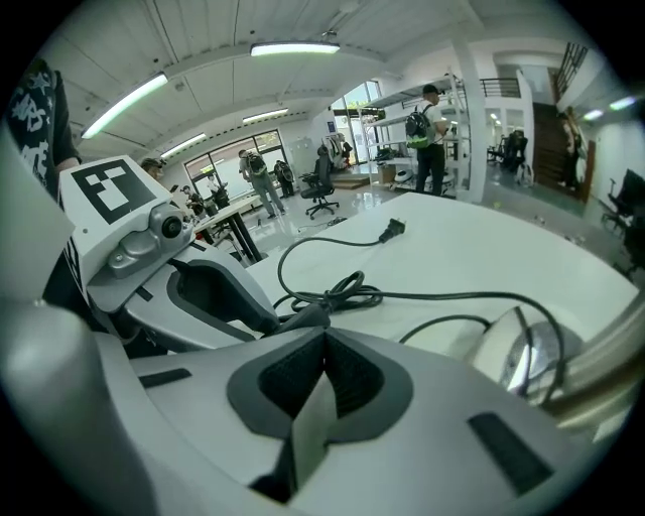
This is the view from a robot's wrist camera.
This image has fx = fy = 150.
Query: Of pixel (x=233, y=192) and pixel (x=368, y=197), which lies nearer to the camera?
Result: pixel (x=368, y=197)
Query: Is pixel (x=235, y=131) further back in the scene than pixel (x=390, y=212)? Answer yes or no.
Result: Yes
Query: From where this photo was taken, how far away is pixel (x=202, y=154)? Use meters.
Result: 3.81
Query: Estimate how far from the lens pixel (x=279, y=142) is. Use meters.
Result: 4.45
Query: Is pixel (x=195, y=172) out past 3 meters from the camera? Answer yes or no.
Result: Yes
